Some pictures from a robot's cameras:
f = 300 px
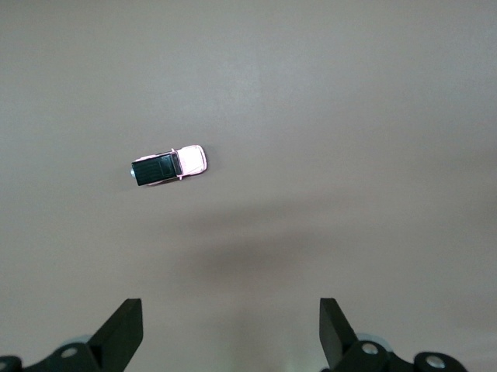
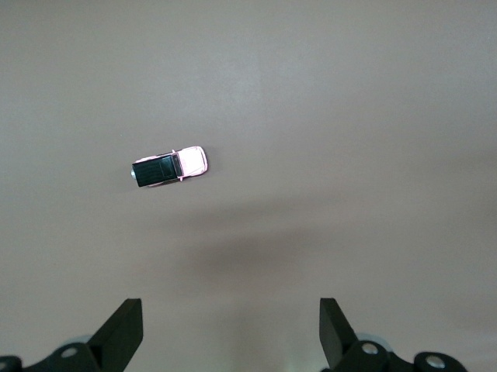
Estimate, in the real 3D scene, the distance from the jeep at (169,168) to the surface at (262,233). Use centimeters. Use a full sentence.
The 3D distance between the jeep at (169,168) and the surface at (262,233) comes to 21.5 cm.
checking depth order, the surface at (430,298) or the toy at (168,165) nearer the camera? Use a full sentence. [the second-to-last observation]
Comparing how far the surface at (430,298) and the toy at (168,165) are from the camera, the nearer is the toy at (168,165).
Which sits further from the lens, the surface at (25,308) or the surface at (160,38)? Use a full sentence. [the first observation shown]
Between the surface at (160,38) and the surface at (25,308), the greater distance from the camera belongs to the surface at (25,308).
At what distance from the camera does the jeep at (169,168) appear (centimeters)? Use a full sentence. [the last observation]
The distance between the lens and the jeep at (169,168) is 52.7 cm.
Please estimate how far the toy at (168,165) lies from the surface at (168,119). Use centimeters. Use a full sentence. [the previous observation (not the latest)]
Between the toy at (168,165) and the surface at (168,119), the distance is 9.2 cm.
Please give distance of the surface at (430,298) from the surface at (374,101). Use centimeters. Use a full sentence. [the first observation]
In the real scene, the surface at (430,298) and the surface at (374,101) are separated by 42.4 cm, point to point.
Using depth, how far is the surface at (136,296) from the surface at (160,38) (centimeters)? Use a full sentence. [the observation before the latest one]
Measured in 3D, the distance from the surface at (136,296) to the surface at (160,38) is 50.0 cm.
